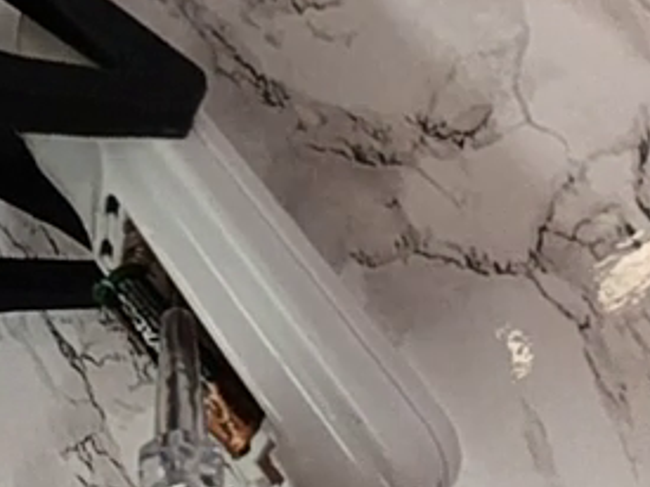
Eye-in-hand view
Q: Depth estimate for the battery located at <140, 303>, please. Give it in mm. Just the number.
A: 155
Q: What's the distance from my viewpoint to the surface at <530, 228>, in mm? Just the number.
A: 199
Q: How distant is the surface at <50, 265> from the battery located at <140, 303>, in mm? Just the number.
A: 31
Q: Tell me how far into the scene the surface at <3, 334> sits, measured from the camera. Give it in mm. Just the number.
A: 239
Q: How far is the surface at <50, 265> from me, looking through this camera, in mm? Just the number.
A: 172
Q: Distance of the surface at <573, 218> from the lens, in mm? Just the number.
A: 196
Q: Could you estimate how far the surface at <516, 334> is from the camera, in mm? Just the number.
A: 198
